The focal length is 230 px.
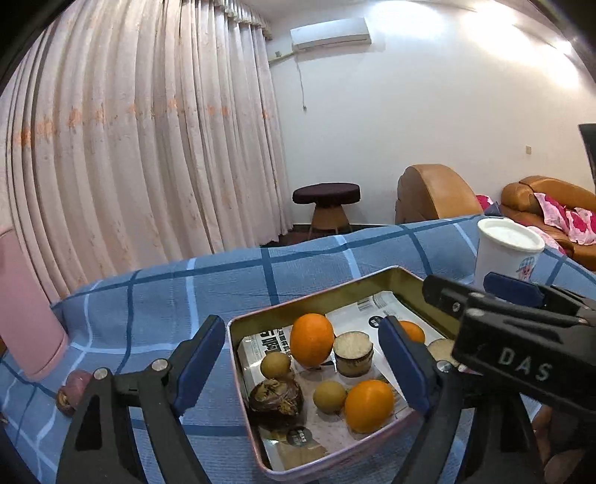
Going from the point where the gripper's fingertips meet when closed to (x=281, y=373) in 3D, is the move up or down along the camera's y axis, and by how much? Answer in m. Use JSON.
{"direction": "down", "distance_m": 0.063}

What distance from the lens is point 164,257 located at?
3.608 feet

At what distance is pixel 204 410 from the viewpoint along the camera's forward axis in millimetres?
155

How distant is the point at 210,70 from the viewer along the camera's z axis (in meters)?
1.157

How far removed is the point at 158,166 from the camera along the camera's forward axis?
1005 millimetres

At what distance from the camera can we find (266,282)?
277mm

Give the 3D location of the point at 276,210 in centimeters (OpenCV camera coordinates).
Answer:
(-24.6, -47.1, 231.2)

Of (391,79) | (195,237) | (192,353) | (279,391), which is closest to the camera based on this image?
(192,353)

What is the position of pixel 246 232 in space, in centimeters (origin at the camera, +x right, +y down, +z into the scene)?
(-44.7, -19.6, 186.5)

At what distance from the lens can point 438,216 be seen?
0.927 m

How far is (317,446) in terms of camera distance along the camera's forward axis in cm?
12.3

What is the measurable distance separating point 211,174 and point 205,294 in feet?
4.312

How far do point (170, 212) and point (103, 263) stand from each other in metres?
0.523

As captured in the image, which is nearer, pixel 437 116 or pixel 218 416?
pixel 218 416

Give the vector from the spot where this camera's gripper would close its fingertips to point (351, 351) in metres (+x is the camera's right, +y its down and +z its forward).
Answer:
(0.042, 0.042, 0.041)

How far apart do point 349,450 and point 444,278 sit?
10.9 centimetres

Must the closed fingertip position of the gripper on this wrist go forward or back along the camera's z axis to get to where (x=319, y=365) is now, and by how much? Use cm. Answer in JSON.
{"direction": "forward", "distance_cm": 6.6}

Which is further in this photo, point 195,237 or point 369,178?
point 369,178

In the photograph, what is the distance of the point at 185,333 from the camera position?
243mm

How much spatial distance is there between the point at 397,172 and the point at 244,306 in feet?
7.750

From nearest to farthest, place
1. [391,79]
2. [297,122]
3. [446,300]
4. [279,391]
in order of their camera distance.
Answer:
[446,300], [279,391], [391,79], [297,122]

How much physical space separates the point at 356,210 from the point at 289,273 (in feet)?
7.712

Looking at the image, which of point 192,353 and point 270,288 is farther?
point 270,288

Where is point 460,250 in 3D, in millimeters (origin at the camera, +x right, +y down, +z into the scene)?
(245, -9, 289)

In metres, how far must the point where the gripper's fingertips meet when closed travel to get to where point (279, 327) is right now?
0.111

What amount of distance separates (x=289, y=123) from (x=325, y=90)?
552mm

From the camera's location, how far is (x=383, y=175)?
2210mm
